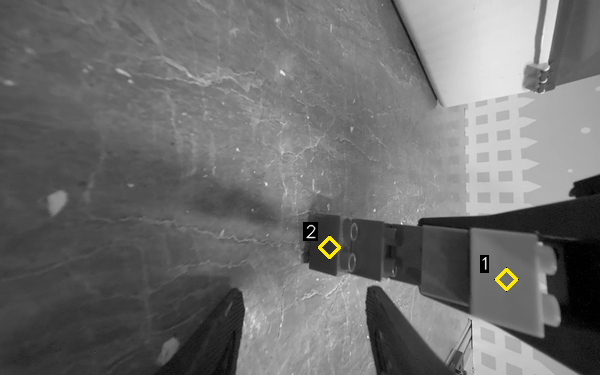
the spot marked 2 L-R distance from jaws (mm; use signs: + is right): 16
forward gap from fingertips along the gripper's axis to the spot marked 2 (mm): 31
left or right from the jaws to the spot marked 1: right
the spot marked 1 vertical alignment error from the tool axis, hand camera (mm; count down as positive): -19
